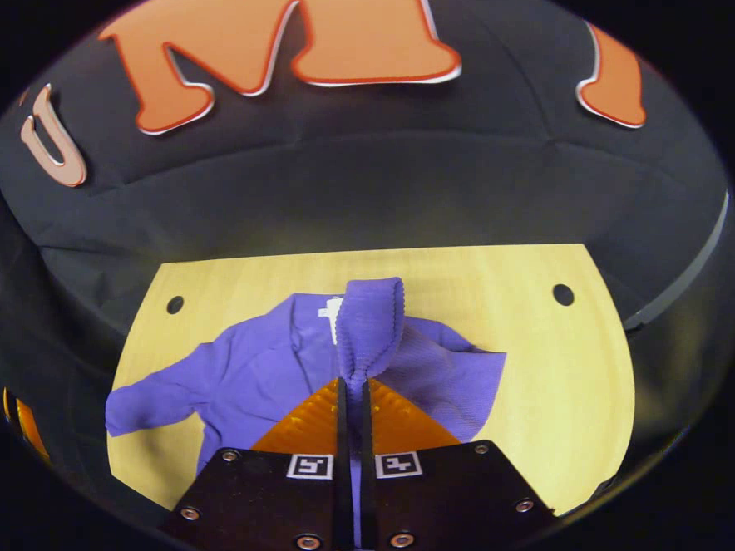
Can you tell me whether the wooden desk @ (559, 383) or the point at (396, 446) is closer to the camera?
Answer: The closer one is the point at (396, 446).
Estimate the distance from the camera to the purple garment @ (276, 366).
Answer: Close to 37.3 cm.
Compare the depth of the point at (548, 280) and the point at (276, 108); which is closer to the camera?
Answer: Closer: the point at (276, 108)
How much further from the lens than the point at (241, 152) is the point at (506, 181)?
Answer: 6.0 cm.
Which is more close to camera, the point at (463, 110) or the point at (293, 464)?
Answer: I'd say the point at (293, 464).
